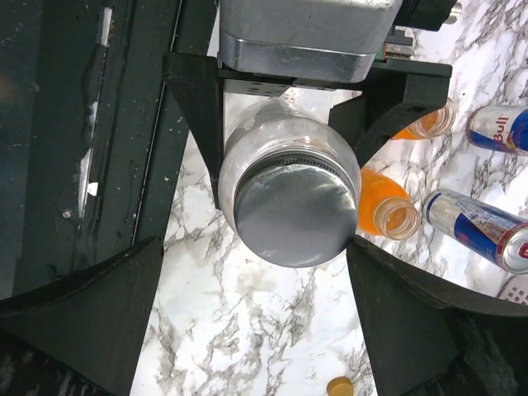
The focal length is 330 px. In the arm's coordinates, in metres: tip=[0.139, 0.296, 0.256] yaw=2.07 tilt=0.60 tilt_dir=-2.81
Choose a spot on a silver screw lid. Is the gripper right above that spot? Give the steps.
Silver screw lid: at (293, 210)
Where the gripper would land: (252, 242)
Offset right in the picture ≈ 0.016 m
Offset up in the picture ≈ 0.017 m
Picture right, in the arm's axes = (cos(yaw), sin(yaw)) = (cos(2.07), sin(2.07)) = (-0.479, 0.878)
Picture up, in the arm's axes = (-sin(yaw), cos(yaw)) = (-0.878, -0.479)
Move = offset right × picture right + offset up × picture up = 0.016 × (-0.479, 0.878) + 0.017 × (-0.878, -0.479) = (-0.023, 0.006) m
Goal = tip + move = (0.139, 0.296) + (-0.023, 0.006) = (0.116, 0.302) m
Distance to move = √((-0.023)² + 0.006²) = 0.024 m
Lined up (within 0.02 m)? 0.024 ≥ 0.02, so no
